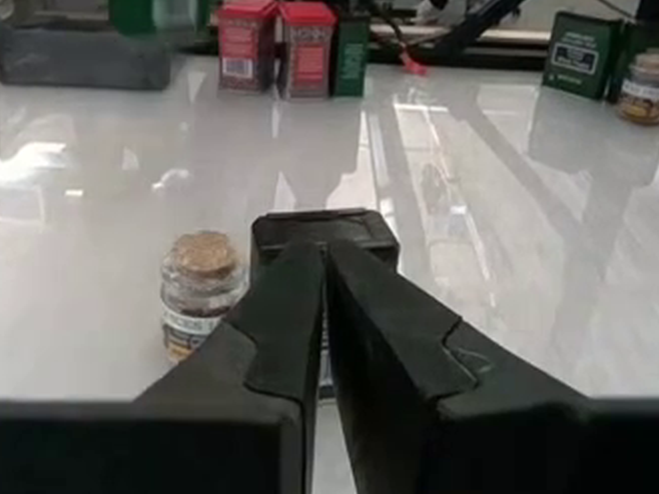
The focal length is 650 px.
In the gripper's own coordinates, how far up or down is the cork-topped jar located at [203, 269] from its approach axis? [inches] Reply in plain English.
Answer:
Move the gripper 3.4 inches down.
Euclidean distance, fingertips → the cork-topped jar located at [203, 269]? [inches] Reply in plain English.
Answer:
Estimated at 6.9 inches.
